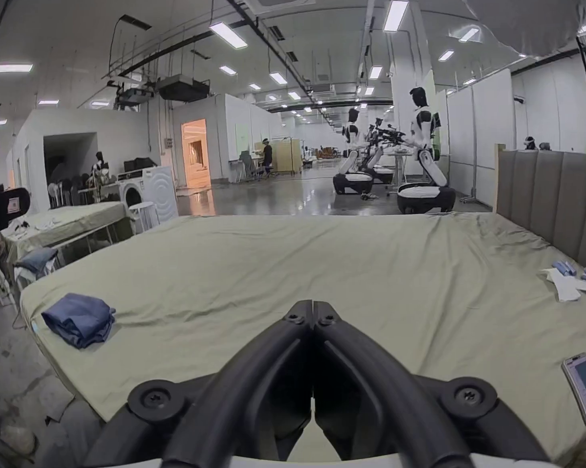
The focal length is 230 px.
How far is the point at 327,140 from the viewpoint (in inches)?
293.11

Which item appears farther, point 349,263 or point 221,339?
point 349,263

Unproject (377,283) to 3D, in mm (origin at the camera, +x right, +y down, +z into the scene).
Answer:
(206, 126, 535)

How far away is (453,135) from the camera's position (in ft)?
10.186

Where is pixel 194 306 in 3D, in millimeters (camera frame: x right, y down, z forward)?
(-234, 175, 498)

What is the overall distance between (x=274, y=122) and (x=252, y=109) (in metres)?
1.023

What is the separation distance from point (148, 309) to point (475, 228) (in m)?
1.172

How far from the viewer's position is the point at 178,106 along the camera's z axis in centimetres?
676.8

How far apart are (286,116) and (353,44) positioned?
11.821 feet

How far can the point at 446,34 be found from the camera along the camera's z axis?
4.176 meters

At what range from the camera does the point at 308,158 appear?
759.5 centimetres

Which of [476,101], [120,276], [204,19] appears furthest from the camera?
[204,19]

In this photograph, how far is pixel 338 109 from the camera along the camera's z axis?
7.165 metres

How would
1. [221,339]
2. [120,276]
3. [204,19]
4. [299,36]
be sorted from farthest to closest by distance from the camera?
1. [299,36]
2. [204,19]
3. [120,276]
4. [221,339]

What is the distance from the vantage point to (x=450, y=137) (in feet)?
10.612

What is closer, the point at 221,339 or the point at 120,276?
the point at 221,339

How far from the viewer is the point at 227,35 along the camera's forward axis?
10.538ft

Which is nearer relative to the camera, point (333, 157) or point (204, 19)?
point (204, 19)

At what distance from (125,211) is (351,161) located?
349.5cm

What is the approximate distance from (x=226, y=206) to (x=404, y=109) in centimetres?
507.6

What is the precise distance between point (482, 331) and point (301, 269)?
482 mm

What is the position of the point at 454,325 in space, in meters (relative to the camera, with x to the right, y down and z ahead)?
(0.303, 0.185, 0.346)

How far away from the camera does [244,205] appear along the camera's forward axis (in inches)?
170.90
